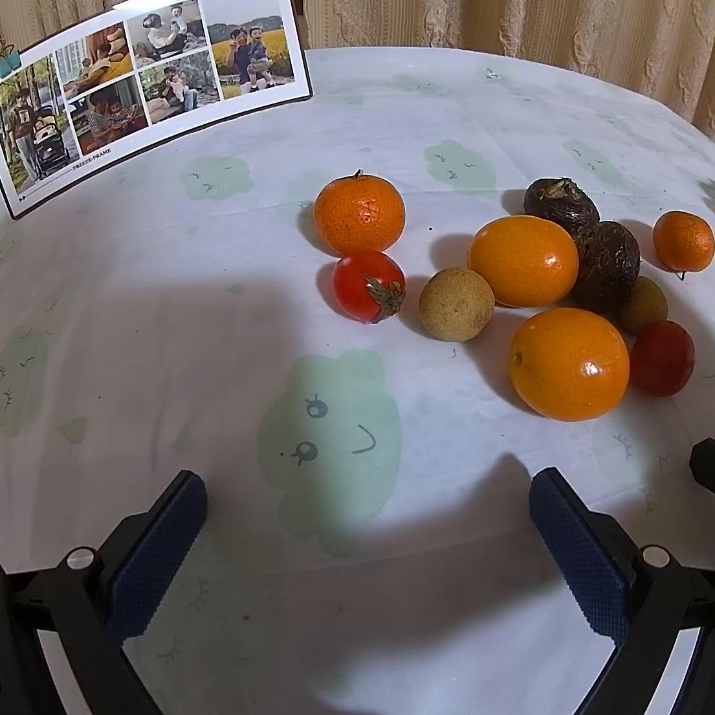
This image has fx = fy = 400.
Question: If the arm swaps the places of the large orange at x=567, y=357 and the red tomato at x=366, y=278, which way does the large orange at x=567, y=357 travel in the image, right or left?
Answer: left

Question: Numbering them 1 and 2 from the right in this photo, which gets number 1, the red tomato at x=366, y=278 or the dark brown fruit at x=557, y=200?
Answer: the dark brown fruit

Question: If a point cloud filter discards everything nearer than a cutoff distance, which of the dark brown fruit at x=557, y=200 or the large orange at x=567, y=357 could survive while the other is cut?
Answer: the dark brown fruit

